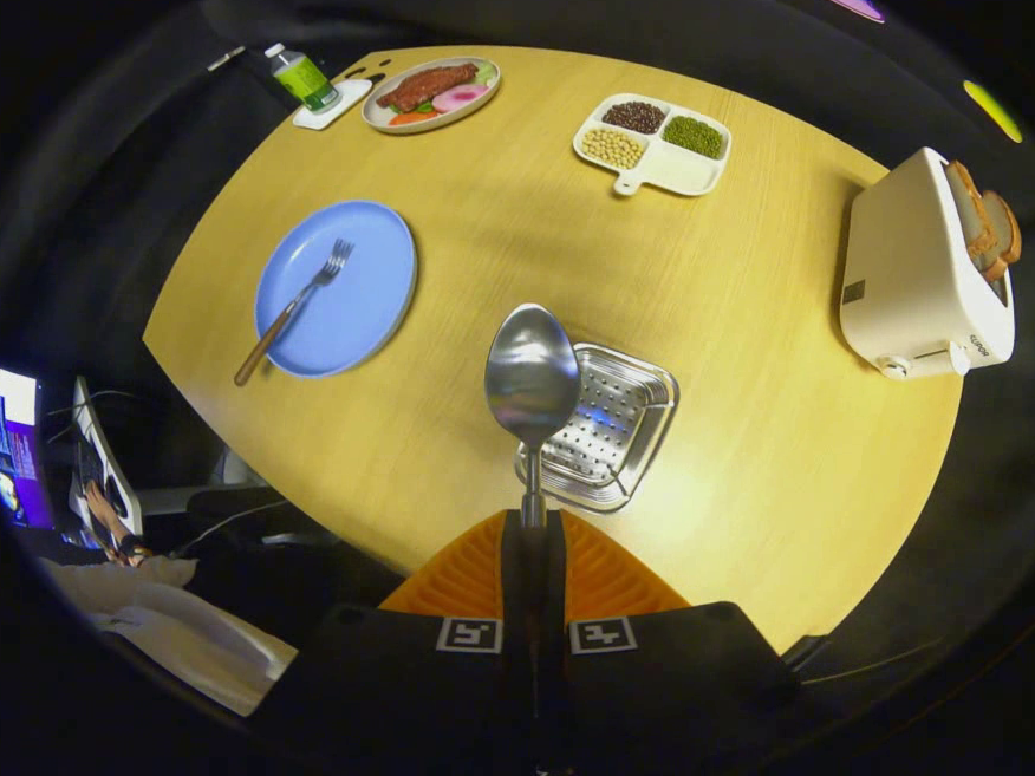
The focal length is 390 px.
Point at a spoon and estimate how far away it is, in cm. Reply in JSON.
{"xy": [533, 382], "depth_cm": 14.3}
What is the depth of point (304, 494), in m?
0.331
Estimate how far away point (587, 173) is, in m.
0.355
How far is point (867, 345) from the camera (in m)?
0.255
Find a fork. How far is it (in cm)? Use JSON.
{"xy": [327, 272], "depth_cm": 35.7}
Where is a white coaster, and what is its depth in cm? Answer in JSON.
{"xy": [307, 122], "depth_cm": 42.7}
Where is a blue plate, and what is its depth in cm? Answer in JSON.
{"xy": [344, 323], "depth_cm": 34.5}
